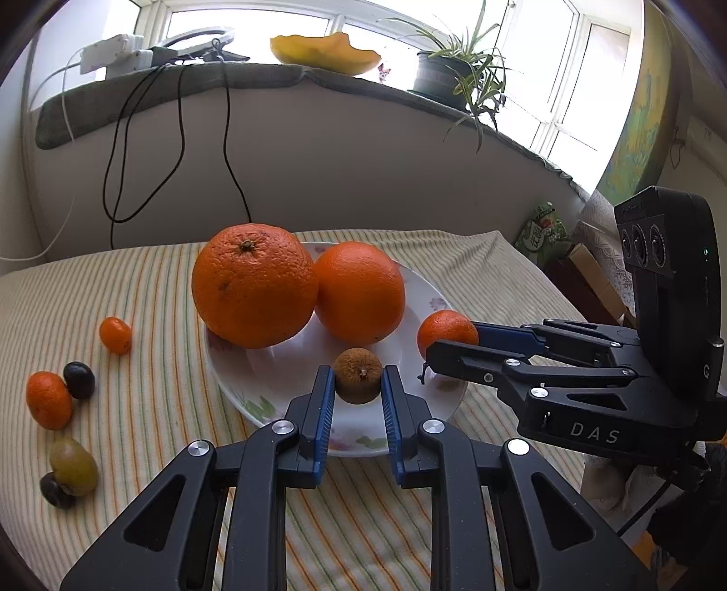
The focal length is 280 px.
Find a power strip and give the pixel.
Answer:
[116,52]

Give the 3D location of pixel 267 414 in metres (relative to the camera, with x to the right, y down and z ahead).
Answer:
(-0.045, 0.056, 0.125)

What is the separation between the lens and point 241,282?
12.5 centimetres

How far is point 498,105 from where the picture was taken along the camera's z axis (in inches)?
11.76

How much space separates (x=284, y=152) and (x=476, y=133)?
38.1 cm

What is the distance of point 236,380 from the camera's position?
13.5cm

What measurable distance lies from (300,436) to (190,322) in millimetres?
155

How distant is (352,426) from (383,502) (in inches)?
1.95

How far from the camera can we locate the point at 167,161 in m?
0.278

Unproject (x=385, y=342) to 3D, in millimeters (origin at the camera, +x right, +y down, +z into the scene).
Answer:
(21, 30, 210)

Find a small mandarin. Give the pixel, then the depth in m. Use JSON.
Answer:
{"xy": [445, 330], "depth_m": 0.151}

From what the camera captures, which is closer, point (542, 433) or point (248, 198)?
point (542, 433)

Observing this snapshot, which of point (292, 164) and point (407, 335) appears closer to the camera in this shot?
point (407, 335)

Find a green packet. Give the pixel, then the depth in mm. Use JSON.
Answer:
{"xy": [543, 232], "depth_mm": 679}

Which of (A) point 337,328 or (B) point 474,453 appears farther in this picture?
(A) point 337,328

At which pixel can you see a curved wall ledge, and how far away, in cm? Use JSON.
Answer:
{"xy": [291, 75], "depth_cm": 27.7}

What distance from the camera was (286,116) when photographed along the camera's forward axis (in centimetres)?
32.0

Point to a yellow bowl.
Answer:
[325, 52]

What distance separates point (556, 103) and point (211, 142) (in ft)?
7.136

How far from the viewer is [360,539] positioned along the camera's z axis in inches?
4.22

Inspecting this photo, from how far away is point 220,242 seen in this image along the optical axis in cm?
13.3

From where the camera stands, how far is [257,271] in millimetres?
129

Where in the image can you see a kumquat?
(115,335)
